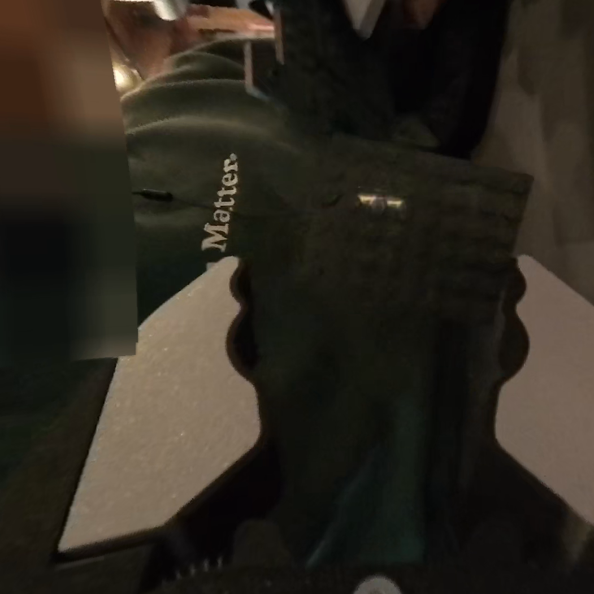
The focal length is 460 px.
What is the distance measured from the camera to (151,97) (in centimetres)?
42.3

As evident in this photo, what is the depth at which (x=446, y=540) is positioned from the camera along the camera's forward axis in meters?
0.244

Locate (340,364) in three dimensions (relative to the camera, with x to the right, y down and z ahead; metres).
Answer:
(0.032, 0.043, 0.293)

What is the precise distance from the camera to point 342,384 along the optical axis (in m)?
0.292

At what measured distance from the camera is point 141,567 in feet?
0.203

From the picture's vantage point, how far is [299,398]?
286 millimetres

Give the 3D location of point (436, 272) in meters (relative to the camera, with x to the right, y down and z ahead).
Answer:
(0.042, -0.007, 0.128)

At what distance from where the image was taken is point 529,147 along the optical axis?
0.642 ft

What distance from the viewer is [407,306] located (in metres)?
0.132

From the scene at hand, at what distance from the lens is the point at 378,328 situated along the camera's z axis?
30.0cm

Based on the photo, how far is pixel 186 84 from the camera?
1.375ft
